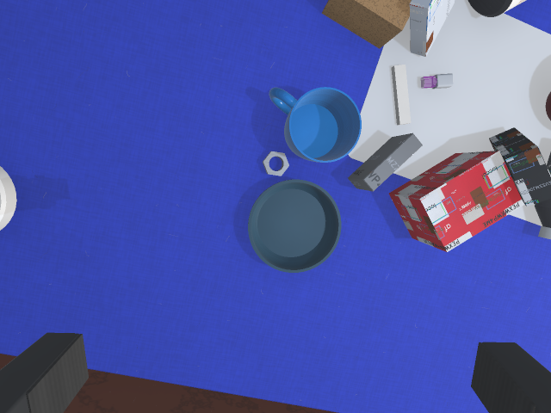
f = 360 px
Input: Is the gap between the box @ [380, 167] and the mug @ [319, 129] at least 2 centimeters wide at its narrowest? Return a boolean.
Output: True
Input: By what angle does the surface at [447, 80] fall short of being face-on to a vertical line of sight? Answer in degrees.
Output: 1
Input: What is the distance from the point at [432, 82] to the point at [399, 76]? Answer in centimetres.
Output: 4
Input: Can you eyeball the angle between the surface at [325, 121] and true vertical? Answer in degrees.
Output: 90
